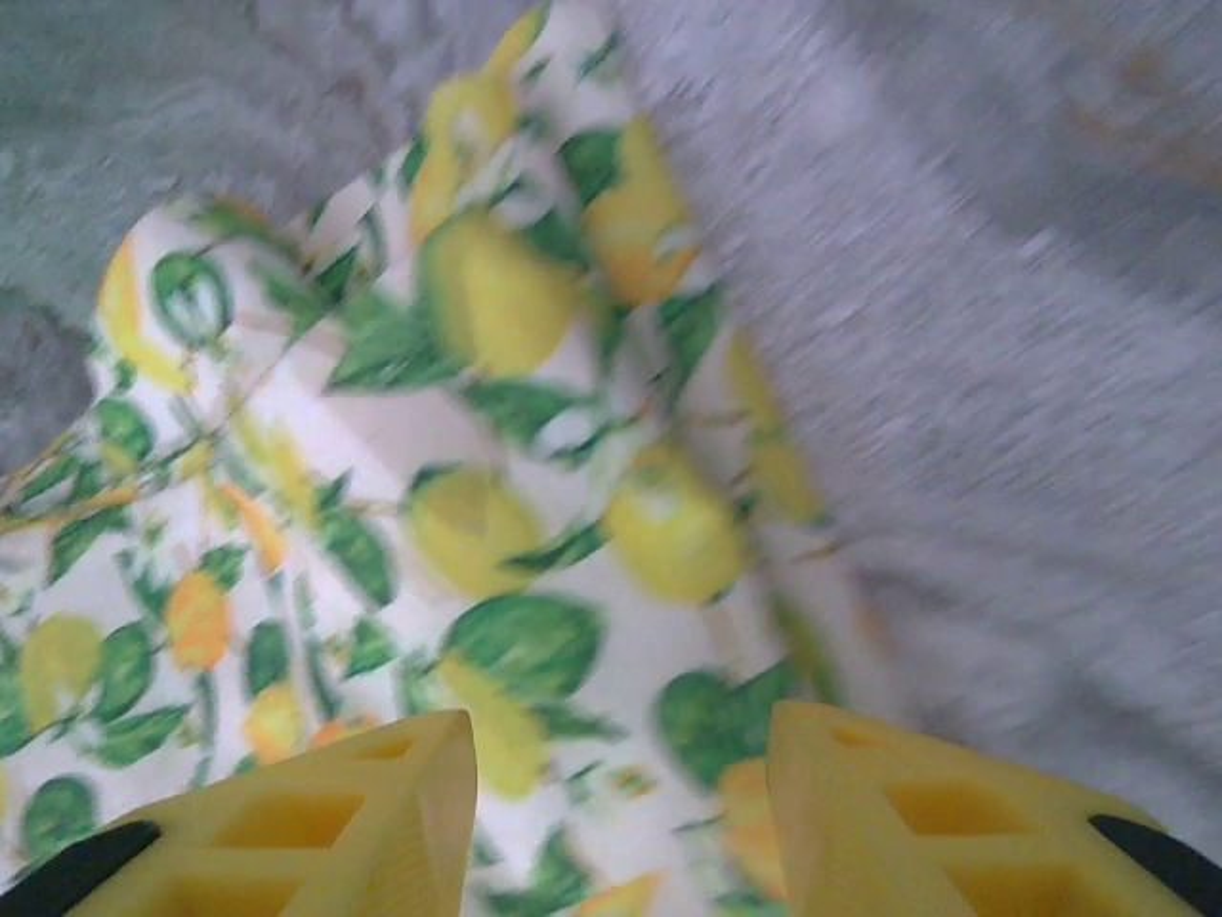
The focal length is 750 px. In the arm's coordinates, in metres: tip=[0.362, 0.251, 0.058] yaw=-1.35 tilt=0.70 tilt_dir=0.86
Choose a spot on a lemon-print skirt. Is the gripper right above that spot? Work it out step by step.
Lemon-print skirt: pixel (384, 488)
Spot straight below the gripper: (684, 706)
Offset right in the image ≈ -0.036 m
Offset up in the image ≈ 0.034 m
Image right, in the arm's axes = (cos(yaw), sin(yaw)) = (cos(-1.35), sin(-1.35)) = (0.219, -0.976)
Image up, in the arm's axes = (-sin(yaw), cos(yaw)) = (0.976, 0.219)
Move = offset right × image right + offset up × image up = -0.036 × (0.219, -0.976) + 0.034 × (0.976, 0.219) = (0.025, 0.043) m
New position = tip + move = (0.362, 0.251) + (0.025, 0.043) = (0.387, 0.294) m
Length of the move = √(0.025² + 0.043²) = 0.050 m
Lined up (within 0.02 m)? 0.050 ≥ 0.02, so no
